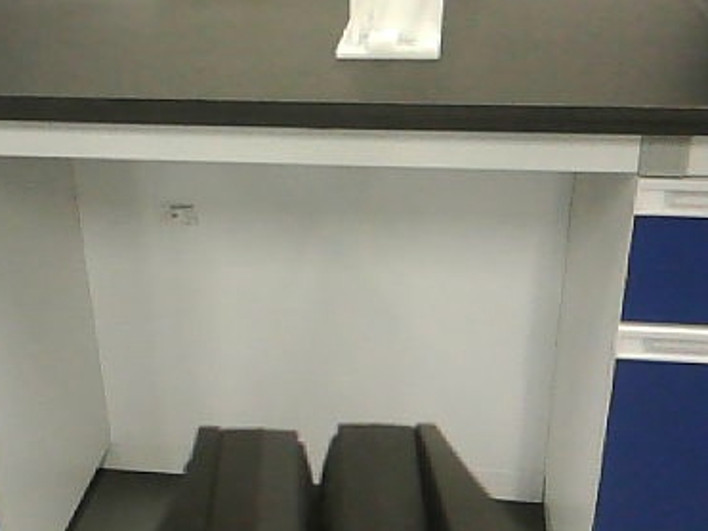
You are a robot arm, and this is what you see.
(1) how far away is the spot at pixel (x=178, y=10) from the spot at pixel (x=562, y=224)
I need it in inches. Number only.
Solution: 21.3
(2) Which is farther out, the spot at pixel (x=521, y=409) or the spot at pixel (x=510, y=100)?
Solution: spot at pixel (x=521, y=409)
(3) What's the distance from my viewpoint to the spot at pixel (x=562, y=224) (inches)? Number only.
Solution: 47.6
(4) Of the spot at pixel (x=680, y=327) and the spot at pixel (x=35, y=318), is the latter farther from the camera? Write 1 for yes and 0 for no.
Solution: 1
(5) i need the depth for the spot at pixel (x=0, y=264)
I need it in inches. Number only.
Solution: 41.9
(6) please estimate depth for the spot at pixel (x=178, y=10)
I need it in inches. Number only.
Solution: 43.3
